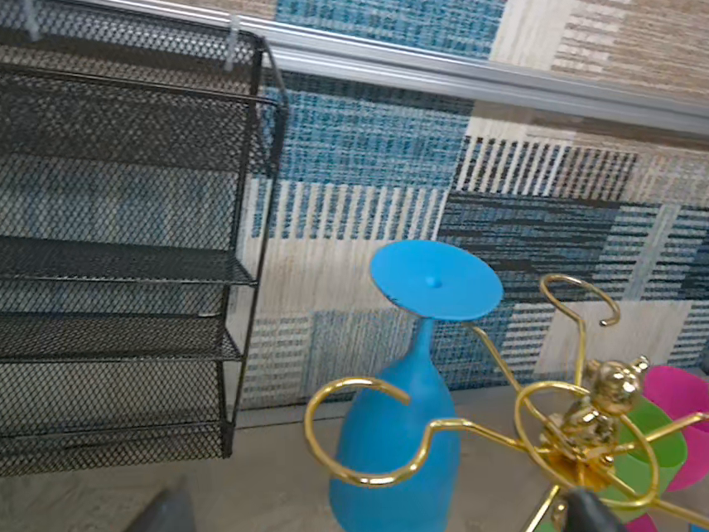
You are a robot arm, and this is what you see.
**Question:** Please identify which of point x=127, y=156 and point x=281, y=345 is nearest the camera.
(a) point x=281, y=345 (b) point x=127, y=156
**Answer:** b

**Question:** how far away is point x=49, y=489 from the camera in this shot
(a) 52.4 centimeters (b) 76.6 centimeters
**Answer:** a

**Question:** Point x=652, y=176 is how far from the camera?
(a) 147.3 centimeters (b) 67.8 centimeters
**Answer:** b

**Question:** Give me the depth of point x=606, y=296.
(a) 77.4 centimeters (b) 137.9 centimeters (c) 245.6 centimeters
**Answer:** a

